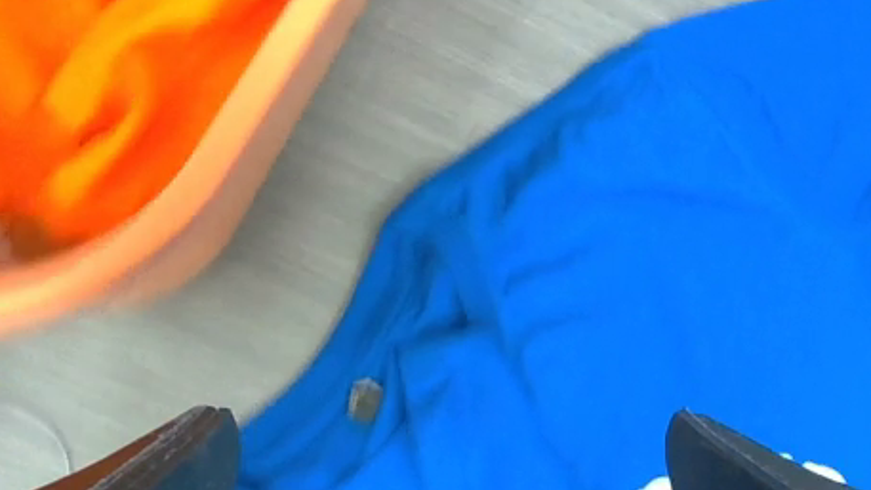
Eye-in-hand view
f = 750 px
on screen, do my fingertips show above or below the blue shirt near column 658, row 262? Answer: below
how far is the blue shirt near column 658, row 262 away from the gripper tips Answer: 25.5 centimetres
